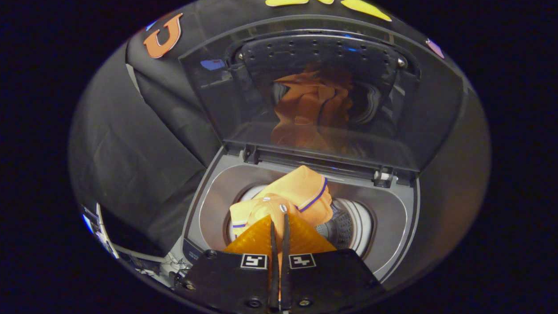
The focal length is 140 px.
camera depth of the surface at (253, 246) (cm): 7.8
camera depth of the surface at (181, 178) (cm): 88.8
camera depth of the surface at (310, 65) (cm): 11.2
camera depth of the surface at (180, 140) (cm): 79.6
